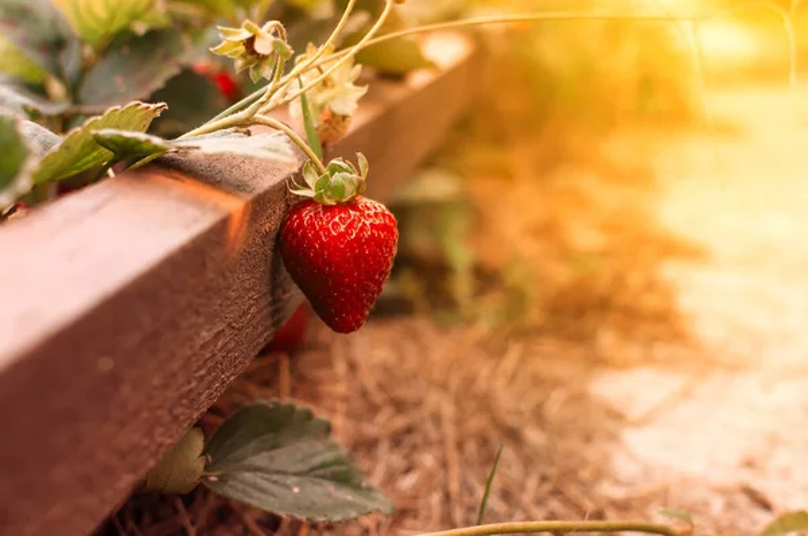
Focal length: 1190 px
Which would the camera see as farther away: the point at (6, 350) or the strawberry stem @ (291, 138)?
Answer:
The strawberry stem @ (291, 138)
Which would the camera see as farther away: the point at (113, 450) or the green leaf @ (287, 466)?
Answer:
The green leaf @ (287, 466)
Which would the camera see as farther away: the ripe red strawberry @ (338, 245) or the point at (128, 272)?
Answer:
The ripe red strawberry @ (338, 245)
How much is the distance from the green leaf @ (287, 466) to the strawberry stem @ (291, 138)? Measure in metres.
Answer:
Around 0.102 metres
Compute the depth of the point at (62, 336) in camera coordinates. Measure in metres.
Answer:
Around 0.233 metres
